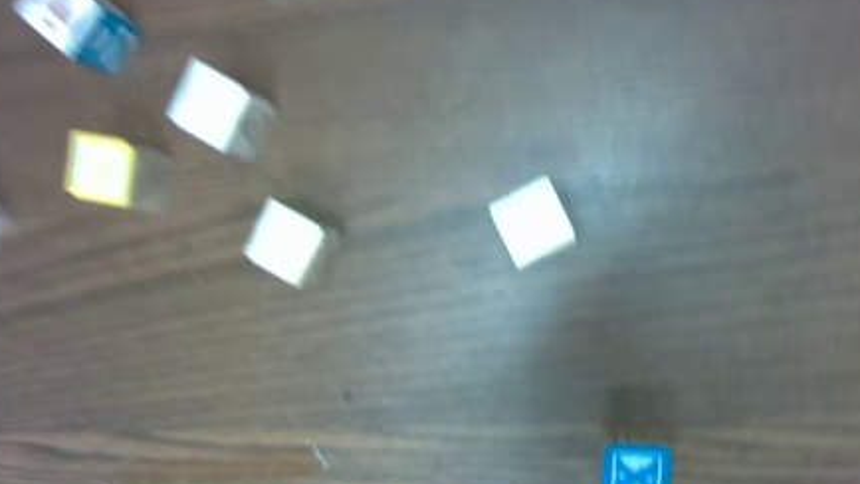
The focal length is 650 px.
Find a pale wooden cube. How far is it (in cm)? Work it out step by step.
Pixel: (216, 110)
Edge pixels: (205, 141), (238, 82)
Size in the image = √((238 - 205)² + (141 - 82)²) = 68 px
Actual size ≈ 3.2 cm
Depth = focal length × actual size / size in the image = 650 × 3.2 / 68 = 30.6 cm
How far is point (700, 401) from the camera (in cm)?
31.7
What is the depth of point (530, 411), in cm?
32.7
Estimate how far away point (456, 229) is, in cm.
32.2
